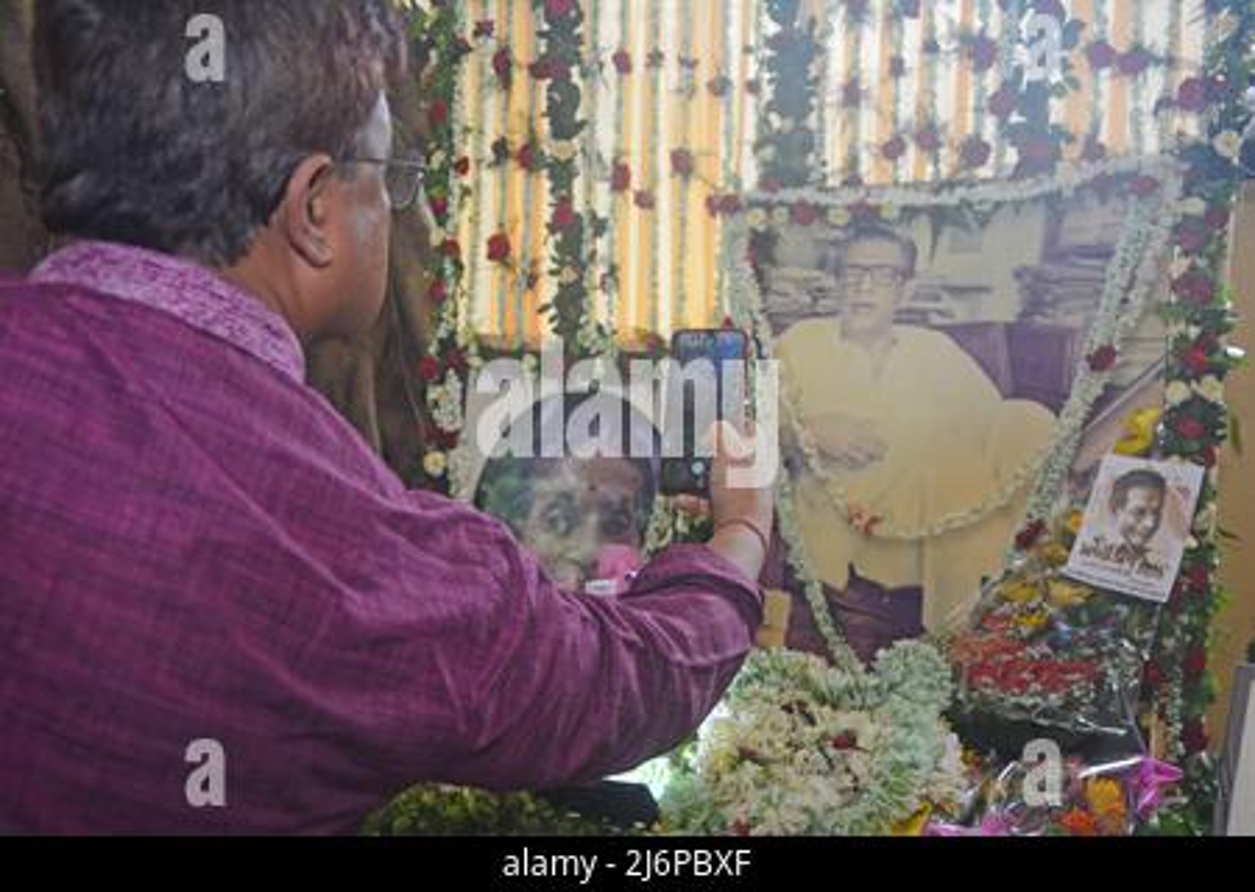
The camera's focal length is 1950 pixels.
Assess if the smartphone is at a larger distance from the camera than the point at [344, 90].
Yes
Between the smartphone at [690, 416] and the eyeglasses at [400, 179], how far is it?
1.1 feet
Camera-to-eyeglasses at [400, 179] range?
5.2 feet
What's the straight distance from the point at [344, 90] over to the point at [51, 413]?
1.1 feet
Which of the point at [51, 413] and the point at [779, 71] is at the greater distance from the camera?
The point at [779, 71]
